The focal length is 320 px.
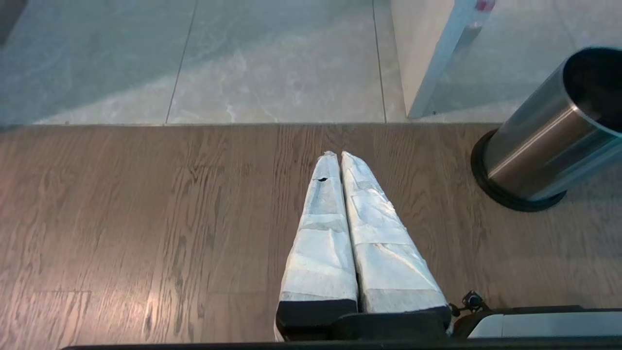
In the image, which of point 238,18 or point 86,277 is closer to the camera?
point 86,277

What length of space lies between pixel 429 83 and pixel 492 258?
0.425m

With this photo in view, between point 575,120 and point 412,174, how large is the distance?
1.137 ft

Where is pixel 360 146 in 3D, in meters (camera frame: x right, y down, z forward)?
(0.134, -0.088, 0.835)

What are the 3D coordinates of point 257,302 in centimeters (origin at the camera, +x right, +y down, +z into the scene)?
(-11.3, 26.4, 68.2)

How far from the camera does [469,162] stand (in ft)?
2.658

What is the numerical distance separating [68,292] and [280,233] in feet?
1.590

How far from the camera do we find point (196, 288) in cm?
69.5

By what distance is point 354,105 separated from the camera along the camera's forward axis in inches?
35.15

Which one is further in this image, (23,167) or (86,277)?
(23,167)

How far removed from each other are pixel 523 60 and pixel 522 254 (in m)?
0.611

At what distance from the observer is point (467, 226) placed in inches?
29.11

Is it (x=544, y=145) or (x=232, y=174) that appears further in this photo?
(x=232, y=174)

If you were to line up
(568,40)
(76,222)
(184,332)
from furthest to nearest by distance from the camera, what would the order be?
(568,40) > (76,222) > (184,332)

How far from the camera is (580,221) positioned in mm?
738

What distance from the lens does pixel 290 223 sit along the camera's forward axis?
2.462ft

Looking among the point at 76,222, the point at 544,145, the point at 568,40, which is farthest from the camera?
the point at 568,40

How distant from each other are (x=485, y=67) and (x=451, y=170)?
383mm

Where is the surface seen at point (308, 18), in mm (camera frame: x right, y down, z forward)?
(-4, -541, 1053)

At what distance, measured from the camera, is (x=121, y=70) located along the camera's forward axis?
0.964 m

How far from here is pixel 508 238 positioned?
2.380 ft

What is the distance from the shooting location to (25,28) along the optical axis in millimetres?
1052

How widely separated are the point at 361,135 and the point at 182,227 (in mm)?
508
